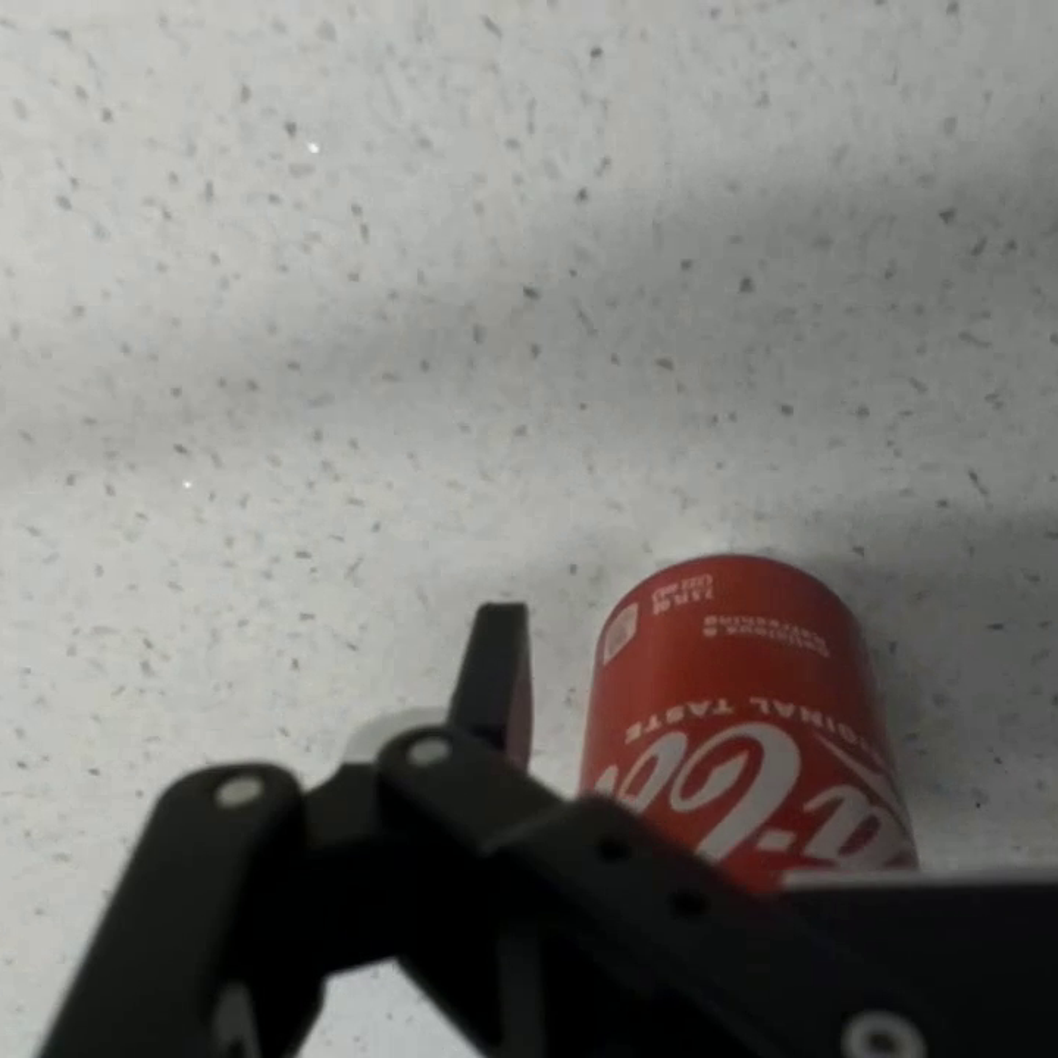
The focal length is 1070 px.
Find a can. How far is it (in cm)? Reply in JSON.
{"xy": [739, 751], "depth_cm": 16.7}
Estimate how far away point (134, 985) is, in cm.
8.1
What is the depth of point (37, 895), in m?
0.281
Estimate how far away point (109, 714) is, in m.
0.250
